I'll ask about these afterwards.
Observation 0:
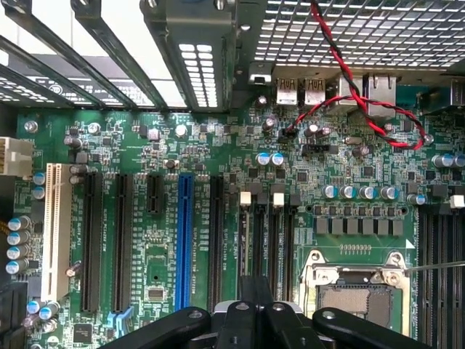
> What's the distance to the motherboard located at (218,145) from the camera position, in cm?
I'd say 19.5 cm.
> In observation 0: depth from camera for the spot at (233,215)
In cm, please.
It's 19.3 cm away.
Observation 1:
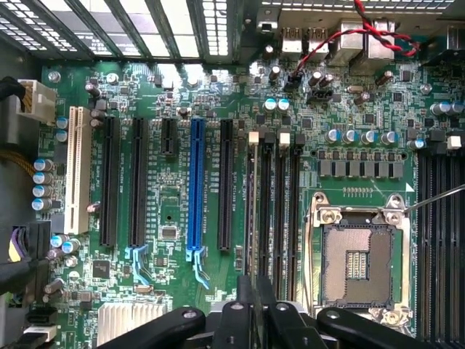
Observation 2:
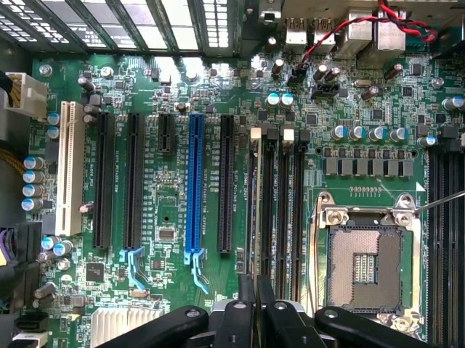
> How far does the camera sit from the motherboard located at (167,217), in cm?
About 19.3 cm from the camera.
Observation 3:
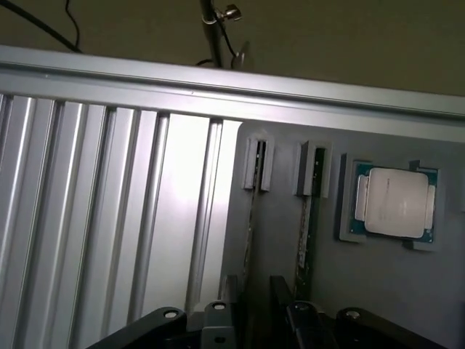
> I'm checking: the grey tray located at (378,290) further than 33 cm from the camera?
No
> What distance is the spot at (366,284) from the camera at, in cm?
It's 19.1 cm away.
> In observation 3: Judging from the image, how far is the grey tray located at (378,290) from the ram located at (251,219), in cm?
roughly 9.8 cm
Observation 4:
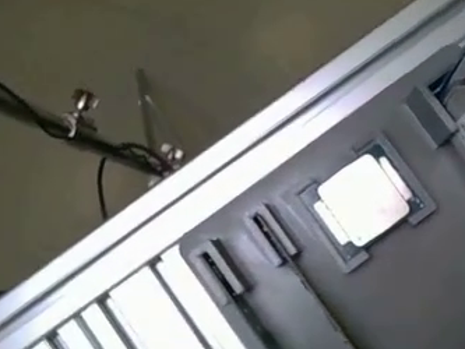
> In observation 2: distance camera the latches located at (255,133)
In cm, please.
About 17.7 cm.
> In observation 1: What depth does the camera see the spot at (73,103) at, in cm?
20.5 cm.
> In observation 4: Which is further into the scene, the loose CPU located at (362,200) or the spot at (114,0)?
The spot at (114,0) is farther.
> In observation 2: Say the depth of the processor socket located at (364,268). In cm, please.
Maybe 19.2 cm.
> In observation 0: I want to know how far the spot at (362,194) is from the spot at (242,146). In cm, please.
The distance is about 8.7 cm.
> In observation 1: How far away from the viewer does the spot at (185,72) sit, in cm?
Depth: 20.8 cm.
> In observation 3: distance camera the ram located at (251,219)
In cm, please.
Looks like 19.4 cm.
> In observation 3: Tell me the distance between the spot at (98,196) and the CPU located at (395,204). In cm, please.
About 20.5 cm, straight-line.
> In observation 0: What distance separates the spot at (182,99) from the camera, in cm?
17.1 cm, roughly.
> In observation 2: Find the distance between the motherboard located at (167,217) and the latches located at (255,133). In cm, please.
Approximately 8.2 cm.
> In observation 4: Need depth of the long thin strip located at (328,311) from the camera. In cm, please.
The depth is 30.0 cm.
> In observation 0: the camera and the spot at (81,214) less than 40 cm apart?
Yes
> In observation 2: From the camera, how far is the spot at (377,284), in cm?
Looks like 19.2 cm.
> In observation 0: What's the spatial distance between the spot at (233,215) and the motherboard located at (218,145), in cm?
I get 4.8 cm.
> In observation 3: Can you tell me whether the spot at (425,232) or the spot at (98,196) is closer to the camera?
The spot at (425,232), it seems.
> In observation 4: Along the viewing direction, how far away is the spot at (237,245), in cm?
Roughly 32.9 cm from the viewpoint.
